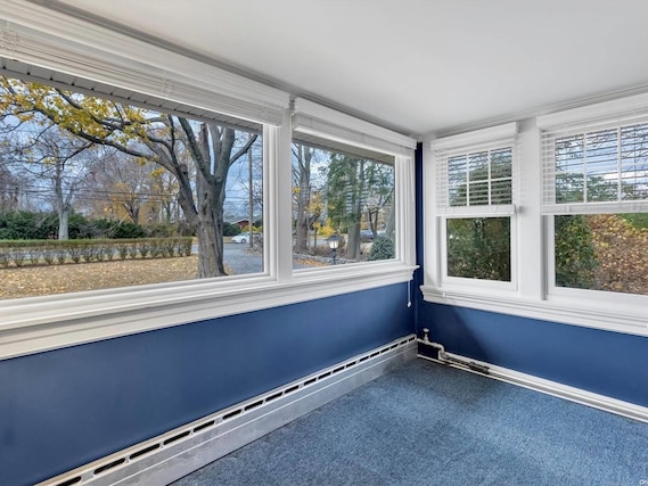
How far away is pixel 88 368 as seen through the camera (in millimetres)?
1480

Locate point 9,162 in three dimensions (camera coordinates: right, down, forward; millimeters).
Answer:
(-1321, -339, 1381)

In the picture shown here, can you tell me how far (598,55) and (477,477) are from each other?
2.26 meters

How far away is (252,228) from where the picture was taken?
7.23 feet

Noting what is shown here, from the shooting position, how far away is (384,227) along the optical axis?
3233mm

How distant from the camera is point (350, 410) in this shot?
2357mm

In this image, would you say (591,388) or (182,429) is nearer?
(182,429)

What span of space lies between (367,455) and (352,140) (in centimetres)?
215

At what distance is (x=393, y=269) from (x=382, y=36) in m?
1.94

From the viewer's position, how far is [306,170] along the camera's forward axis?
2.56 metres

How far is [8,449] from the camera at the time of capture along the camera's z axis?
1298 millimetres

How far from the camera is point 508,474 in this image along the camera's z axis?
1750 millimetres

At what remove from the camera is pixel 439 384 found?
275 centimetres

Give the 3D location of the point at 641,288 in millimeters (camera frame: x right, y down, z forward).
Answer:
(2121, 305, 2313)

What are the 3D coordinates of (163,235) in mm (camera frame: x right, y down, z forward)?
(-879, -43, 1819)

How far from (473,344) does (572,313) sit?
2.68 ft

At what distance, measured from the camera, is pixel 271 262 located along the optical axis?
2251 millimetres

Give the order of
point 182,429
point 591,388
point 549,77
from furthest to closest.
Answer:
point 591,388
point 549,77
point 182,429

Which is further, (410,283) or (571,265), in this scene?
(410,283)

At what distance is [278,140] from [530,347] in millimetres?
2492

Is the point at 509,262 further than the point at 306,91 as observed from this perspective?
Yes

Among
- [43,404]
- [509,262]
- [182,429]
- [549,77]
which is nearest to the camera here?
[43,404]

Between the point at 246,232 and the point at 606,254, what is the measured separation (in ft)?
8.29
